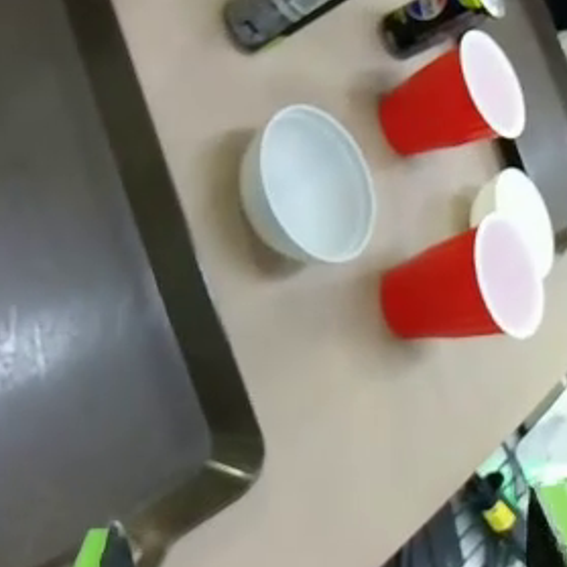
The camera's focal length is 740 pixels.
The width of the cup at [466, 96] is 7.7 cm.
As far as I can tell, the small white bowl at [307, 185] is 56.3 cm from the camera.
The distance separating the cup at [466, 96] and the small white bowl at [307, 185] is roughly 15.0 cm.
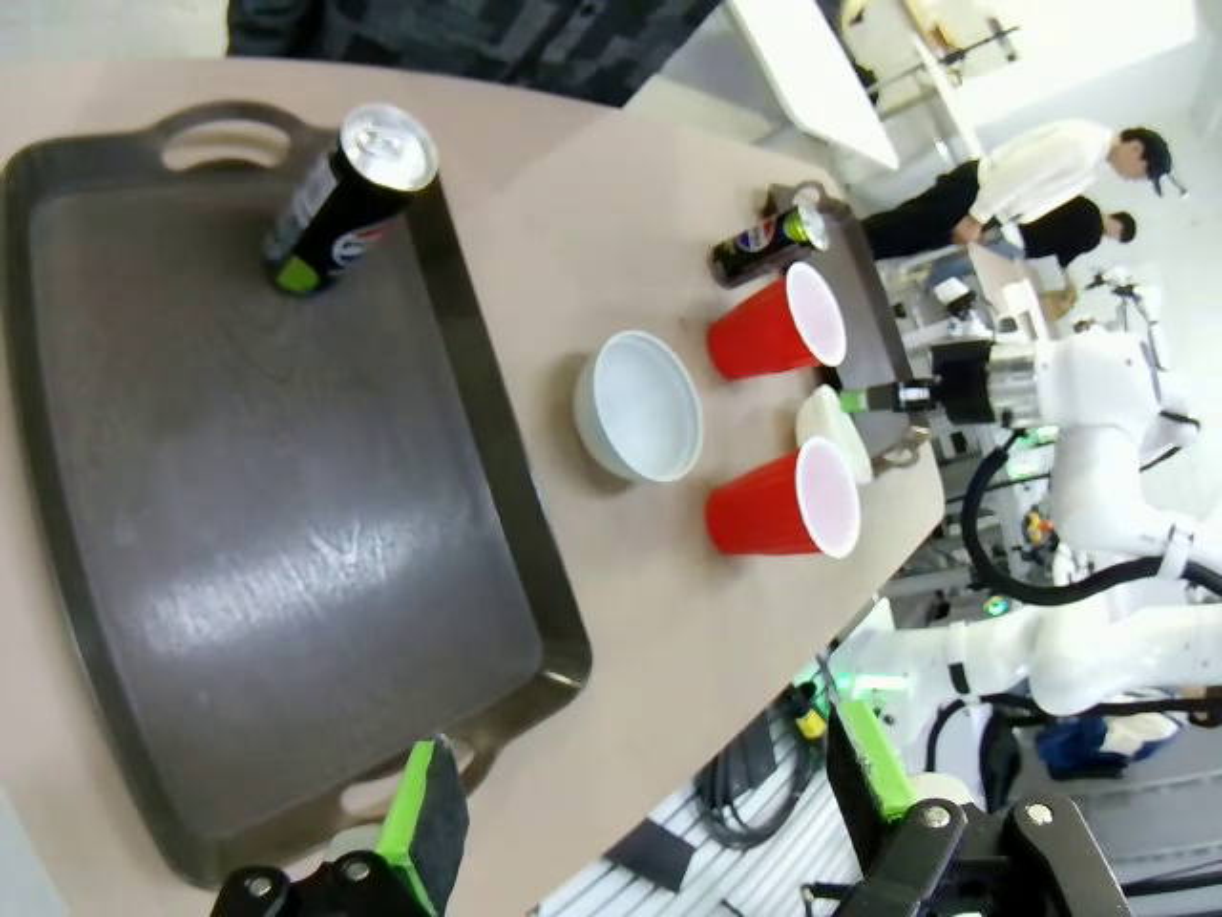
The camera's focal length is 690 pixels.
As far as I can tell, the small white bowl at [638, 419] is 55.6 cm from the camera.
The distance separating the small white bowl at [638, 419] and the tray at [302, 553] is roughly 29.1 cm.
